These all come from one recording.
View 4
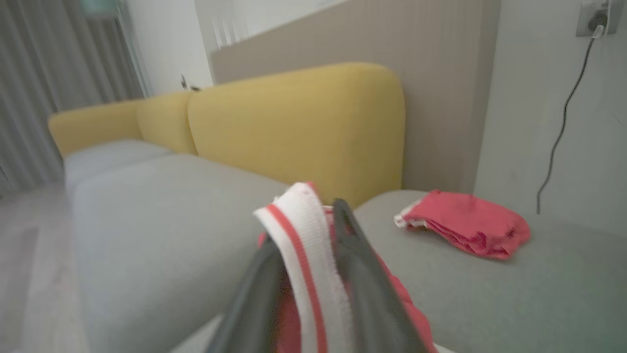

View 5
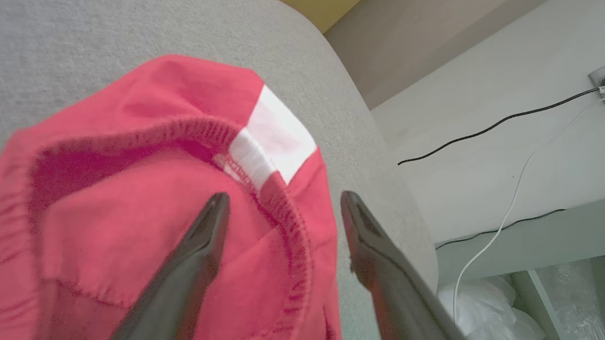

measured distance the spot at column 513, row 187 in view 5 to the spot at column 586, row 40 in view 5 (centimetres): 39.5
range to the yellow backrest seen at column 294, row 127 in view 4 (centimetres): 73.9
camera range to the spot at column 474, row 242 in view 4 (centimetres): 33.8
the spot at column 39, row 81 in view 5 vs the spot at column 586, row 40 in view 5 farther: spot at column 586, row 40 in view 5
